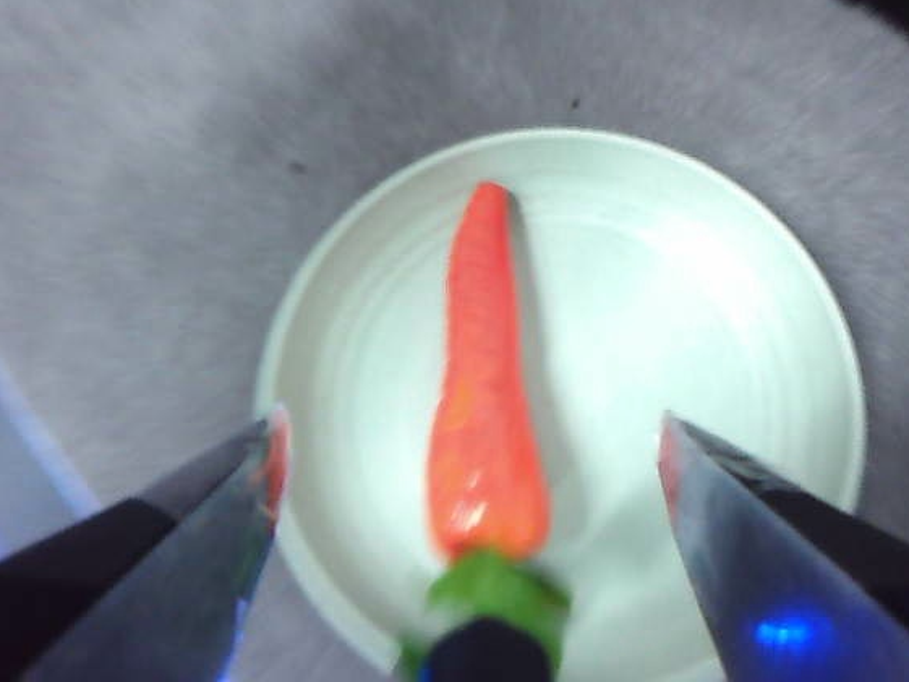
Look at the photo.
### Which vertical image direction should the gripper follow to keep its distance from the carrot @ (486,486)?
up

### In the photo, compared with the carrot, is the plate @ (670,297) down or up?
up

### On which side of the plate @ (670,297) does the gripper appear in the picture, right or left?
left

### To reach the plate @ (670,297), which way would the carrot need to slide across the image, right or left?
right

